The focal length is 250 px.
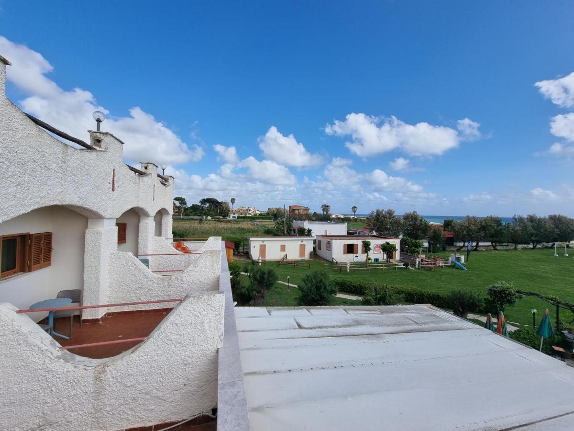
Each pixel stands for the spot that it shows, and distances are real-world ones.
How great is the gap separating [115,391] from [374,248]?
86.5 feet

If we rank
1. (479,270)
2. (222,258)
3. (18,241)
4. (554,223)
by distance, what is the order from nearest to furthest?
(18,241) → (222,258) → (479,270) → (554,223)

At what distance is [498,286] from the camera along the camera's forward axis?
11.6 m

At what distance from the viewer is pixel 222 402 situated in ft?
5.43

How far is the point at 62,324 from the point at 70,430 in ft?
9.87

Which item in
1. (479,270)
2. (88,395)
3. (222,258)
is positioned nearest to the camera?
(88,395)

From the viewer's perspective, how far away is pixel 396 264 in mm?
24344

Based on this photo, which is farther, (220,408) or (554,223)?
(554,223)

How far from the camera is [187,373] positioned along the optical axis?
7.63ft

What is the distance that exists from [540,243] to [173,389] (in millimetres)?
62716

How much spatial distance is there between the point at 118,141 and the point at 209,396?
4.88 meters

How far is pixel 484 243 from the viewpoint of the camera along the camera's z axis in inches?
1753

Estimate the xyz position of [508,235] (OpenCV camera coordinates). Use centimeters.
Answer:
(3708, 333, 4147)

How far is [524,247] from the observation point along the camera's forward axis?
43.1 meters

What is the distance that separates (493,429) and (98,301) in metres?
5.55

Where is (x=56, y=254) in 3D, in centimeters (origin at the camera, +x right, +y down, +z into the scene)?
(-457, 76, 491)

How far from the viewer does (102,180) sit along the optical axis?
4402mm

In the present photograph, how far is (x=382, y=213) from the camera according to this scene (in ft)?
133

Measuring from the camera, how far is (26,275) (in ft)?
14.2

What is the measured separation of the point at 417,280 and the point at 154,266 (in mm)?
18819

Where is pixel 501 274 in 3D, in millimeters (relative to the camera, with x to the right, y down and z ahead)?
(19227, 5251, 22172)

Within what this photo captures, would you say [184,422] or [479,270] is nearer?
[184,422]

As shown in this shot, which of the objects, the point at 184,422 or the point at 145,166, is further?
the point at 145,166
